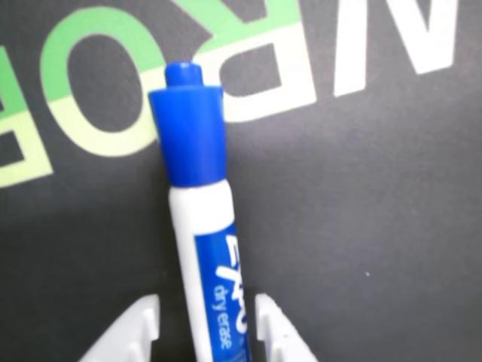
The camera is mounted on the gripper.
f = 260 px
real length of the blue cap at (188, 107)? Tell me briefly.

In real life, the blue cap at (188, 107) is about 2.9 cm long.

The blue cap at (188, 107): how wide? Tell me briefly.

The physical width of the blue cap at (188, 107) comes out to 1.6 cm.

